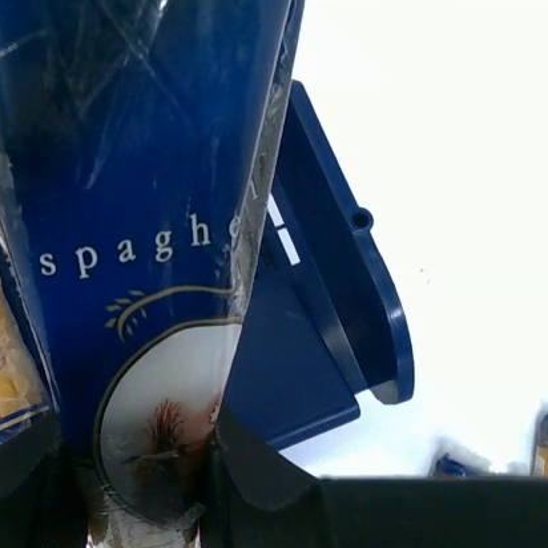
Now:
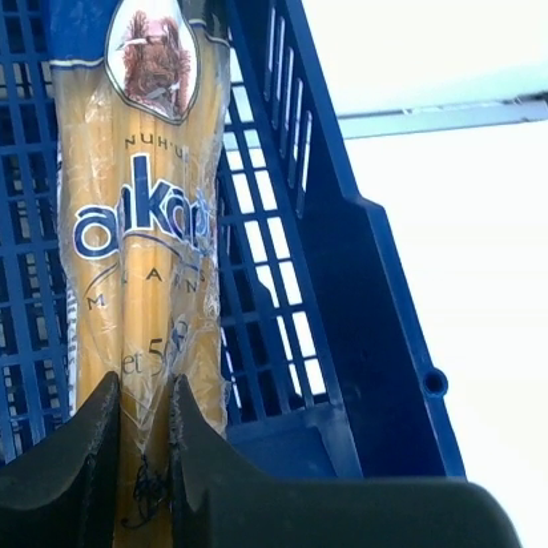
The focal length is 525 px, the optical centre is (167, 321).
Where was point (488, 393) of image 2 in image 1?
[502, 192]
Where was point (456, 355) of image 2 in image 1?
[463, 164]
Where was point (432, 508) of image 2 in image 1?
on the gripper
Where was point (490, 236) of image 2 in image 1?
[483, 36]
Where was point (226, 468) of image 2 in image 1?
on the gripper
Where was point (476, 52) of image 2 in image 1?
out of view
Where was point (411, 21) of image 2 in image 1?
out of view
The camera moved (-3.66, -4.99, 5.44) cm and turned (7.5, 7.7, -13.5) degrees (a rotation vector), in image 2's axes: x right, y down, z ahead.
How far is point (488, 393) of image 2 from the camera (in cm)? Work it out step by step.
Match in image 1: (502, 192)
Lens distortion: small
Without the rotation = (502, 192) rotated by (-7.5, -7.7, 13.5) degrees = (418, 335)
Shift in x = 418 − 488 = -70 px
Pixels from centre = 418 − 167 = 251 px
Depth = (focal length × move right − pixels from centre × move ahead) / shift = (525 × (-3.66) − 251 × 5.44) / (-70) = (-1921.5 − 1365.44) / (-70) = -3286.94 / (-70) = 47.0 cm
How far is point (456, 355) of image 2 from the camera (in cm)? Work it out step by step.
Match in image 1: (463, 164)
Lens distortion: small
Without the rotation = (463, 164) rotated by (-7.5, -7.7, 13.5) degrees = (389, 302)
Shift in x = 389 − 456 = -67 px
Pixels from centre = 389 − 167 = 222 px
Depth = (focal length × move right − pixels from centre × move ahead) / shift = (525 × (-3.66) − 222 × 5.44) / (-67) = (-1921.5 − 1207.68) / (-67) = -3129.18 / (-67) = 46.7 cm
